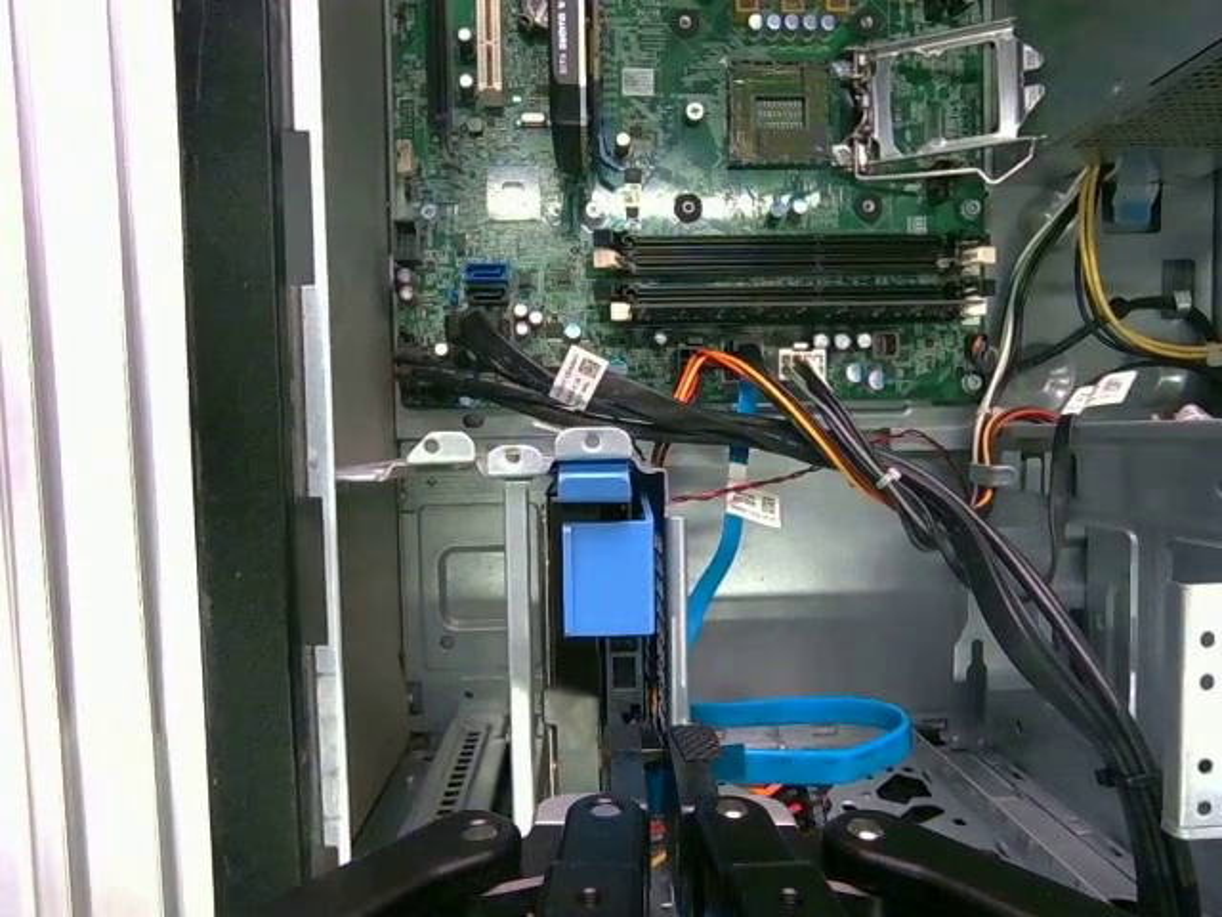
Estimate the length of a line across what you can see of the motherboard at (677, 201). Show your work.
True size ≈ 24.5 cm
Endpoints: (394, 201), (984, 201)
Size in pixels = 984 − 394 = 590 px
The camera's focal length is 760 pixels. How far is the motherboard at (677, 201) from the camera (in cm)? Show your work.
Distance from the camera = focal length × true size / size in pixels = 760 × 24.5 / 590 = 31.6 cm
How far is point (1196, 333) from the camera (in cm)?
32.9
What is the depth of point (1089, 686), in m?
0.218
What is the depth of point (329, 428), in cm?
16.1
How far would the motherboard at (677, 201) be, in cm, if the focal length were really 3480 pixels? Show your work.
Distance from the camera = focal length × true size / size in pixels = 3480 × 24.5 / 590 = 144.5 cm
